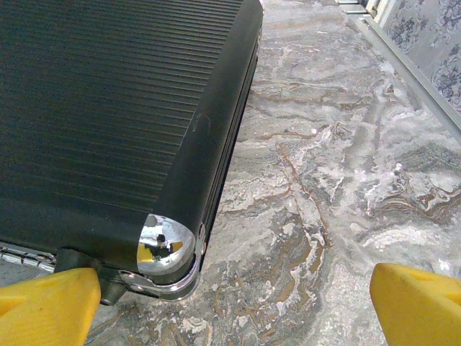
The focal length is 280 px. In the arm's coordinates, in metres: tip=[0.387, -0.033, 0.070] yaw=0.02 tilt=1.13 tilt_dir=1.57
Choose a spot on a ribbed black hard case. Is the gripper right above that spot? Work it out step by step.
Ribbed black hard case: at (115, 101)
Where the gripper would land: (230, 317)
Error right in the image ≈ -0.053 m
Error up in the image ≈ 0.072 m
Image right, in the arm's axes = (cos(yaw), sin(yaw)) = (cos(0.02), sin(0.02)) = (1.000, 0.020)
Image up, in the arm's axes = (-sin(yaw), cos(yaw)) = (-0.020, 1.000)
Move = error right × image right + error up × image up = -0.053 × (1.000, 0.020) + 0.072 × (-0.020, 1.000) = (-0.054, 0.071) m
New position = tip + move = (0.387, -0.033) + (-0.054, 0.071) = (0.333, 0.038) m
Length of the move = √((-0.054)² + 0.071²) = 0.089 m
Lined up (within 0.02 m)? 0.089 ≥ 0.02, so no
